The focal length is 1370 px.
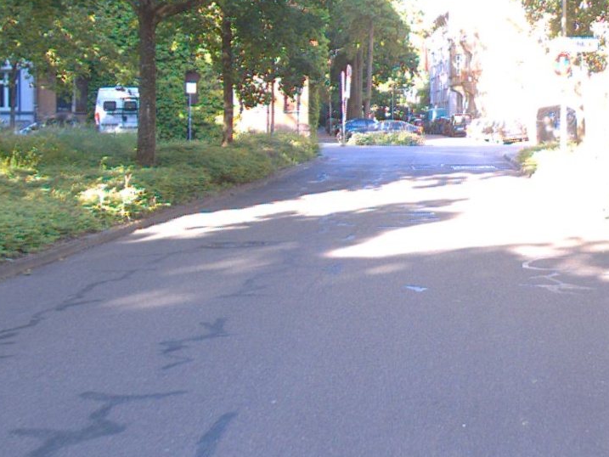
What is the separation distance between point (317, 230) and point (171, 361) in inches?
427

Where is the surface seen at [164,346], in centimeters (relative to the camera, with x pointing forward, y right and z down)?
(991, -97, 78)

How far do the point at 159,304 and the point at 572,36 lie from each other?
24.8 m

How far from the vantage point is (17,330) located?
434 inches

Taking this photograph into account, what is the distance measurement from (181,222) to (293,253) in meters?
6.37

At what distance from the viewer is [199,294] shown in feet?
42.2

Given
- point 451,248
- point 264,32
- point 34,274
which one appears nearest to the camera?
point 34,274

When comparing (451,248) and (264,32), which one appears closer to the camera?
(451,248)

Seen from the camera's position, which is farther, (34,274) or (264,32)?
(264,32)

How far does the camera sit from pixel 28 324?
1128 centimetres

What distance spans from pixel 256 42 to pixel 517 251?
21.4 m

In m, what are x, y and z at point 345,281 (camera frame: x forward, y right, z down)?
(13.48, 0.40, 0.49)

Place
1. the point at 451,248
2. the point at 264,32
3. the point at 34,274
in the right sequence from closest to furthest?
1. the point at 34,274
2. the point at 451,248
3. the point at 264,32

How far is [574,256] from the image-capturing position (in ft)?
51.5

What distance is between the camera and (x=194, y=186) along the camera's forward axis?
26617mm

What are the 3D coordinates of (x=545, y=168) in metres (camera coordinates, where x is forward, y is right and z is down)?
(36.11, 6.42, -1.49)

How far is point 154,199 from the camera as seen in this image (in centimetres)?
2323

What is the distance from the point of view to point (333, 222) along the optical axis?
21.6m

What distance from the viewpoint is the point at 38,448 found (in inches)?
269

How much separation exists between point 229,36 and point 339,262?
25317mm

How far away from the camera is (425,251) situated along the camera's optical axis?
16.4 metres

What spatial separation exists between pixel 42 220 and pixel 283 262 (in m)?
3.74
